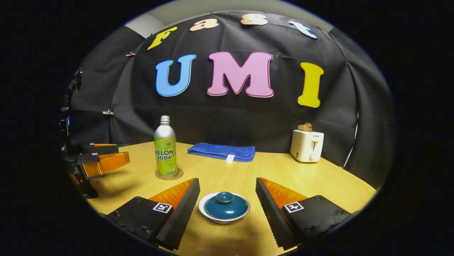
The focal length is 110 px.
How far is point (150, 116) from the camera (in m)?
0.728
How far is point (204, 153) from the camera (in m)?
0.595
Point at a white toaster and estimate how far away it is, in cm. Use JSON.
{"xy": [307, 145], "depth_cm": 44.7}
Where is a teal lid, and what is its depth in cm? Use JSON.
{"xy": [225, 206], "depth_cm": 12.9}
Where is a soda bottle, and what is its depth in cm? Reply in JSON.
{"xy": [165, 148], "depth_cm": 27.5}
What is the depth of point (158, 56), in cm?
55.3
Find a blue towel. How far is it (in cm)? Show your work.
Pixel: (221, 151)
Edges: (187, 150), (254, 155)
Apparent size = sqrt((254 - 187)**2 + (155 - 150)**2) = 67 px
True size ~ 37.4 cm
Depth = focal length * true size / apparent size = 110 * 37.4 / 67 = 61.4 cm
